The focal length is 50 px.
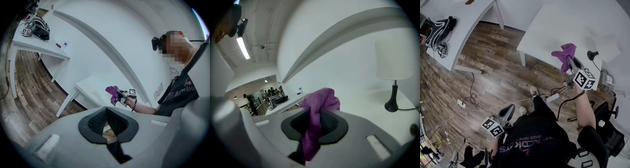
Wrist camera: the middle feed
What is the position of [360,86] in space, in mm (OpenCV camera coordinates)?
(484, 38, 434)

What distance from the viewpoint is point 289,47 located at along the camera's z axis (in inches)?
36.58

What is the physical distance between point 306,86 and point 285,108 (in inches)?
24.61

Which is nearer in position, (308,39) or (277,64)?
(308,39)

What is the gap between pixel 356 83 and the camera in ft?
1.500

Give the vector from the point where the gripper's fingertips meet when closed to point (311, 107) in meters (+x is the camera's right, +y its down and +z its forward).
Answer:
(-0.003, 0.001, -0.007)

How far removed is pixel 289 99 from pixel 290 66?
812 mm

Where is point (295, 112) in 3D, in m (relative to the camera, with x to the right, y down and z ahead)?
(-0.036, 0.052, 0.075)

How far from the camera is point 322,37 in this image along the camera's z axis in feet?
1.512

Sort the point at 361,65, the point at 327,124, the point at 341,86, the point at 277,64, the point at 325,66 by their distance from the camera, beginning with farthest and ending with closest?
the point at 277,64 > the point at 325,66 > the point at 341,86 > the point at 361,65 > the point at 327,124

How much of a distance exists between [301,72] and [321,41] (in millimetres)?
763

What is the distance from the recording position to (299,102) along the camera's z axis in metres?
1.742

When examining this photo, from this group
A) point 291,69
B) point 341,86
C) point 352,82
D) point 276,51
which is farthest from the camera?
point 276,51

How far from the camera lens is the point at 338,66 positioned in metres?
0.549

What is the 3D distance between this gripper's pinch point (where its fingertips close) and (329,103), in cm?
3.7

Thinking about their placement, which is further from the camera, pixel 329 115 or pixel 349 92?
pixel 349 92

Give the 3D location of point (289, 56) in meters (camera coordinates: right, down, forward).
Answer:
(-0.652, -0.633, 1.036)

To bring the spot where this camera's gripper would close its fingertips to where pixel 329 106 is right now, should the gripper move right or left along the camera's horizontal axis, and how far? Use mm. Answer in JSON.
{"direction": "right", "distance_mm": 38}

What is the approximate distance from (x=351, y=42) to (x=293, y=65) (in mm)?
1124

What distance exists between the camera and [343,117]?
62 mm

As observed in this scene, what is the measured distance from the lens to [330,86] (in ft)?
2.337

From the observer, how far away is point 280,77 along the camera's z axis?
245.7cm

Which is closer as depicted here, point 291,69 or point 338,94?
point 338,94

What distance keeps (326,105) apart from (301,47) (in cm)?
86.9

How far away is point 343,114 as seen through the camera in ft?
0.225

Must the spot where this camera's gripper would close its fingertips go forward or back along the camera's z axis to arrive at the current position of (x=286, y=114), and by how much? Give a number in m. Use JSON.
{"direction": "back", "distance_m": 0.042}

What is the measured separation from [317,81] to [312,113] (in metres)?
0.769
